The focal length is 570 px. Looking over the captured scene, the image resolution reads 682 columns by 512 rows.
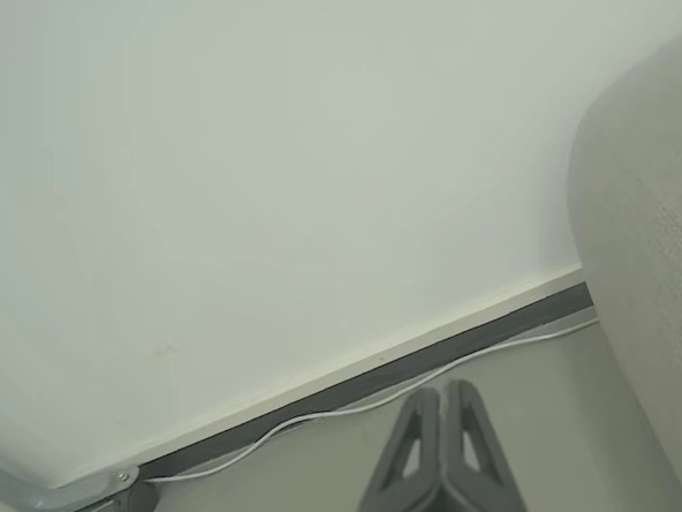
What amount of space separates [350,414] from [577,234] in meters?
0.470

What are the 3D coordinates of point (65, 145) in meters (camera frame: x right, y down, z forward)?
(-0.292, -0.113, 0.685)

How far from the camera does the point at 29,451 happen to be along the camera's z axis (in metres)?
0.959

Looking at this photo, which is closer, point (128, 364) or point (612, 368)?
point (612, 368)

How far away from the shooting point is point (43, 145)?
685 mm

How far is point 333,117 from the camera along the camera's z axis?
2.135 feet

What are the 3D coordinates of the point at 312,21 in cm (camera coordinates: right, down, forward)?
(-2.4, -22.4, 60.2)

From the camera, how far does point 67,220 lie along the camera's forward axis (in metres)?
0.732

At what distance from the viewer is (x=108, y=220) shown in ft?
2.394

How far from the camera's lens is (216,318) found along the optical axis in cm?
80.3

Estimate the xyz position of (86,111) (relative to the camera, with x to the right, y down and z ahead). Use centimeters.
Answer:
(-25.8, -14.5, 66.2)

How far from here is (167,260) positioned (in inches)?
29.79

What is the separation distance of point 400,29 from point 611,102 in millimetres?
239

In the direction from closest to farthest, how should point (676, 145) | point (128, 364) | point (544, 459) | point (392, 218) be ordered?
point (676, 145) < point (544, 459) < point (392, 218) < point (128, 364)

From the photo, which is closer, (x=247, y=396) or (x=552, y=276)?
(x=552, y=276)

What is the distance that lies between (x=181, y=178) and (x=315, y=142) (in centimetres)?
15.8

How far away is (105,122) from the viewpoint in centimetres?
66.8

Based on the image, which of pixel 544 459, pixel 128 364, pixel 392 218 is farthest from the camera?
pixel 128 364

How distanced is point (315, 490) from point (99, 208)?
441mm

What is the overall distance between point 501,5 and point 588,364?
420mm

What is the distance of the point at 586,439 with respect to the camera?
1.929ft

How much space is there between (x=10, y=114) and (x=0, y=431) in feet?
1.740

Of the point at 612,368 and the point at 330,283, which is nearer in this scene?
the point at 612,368
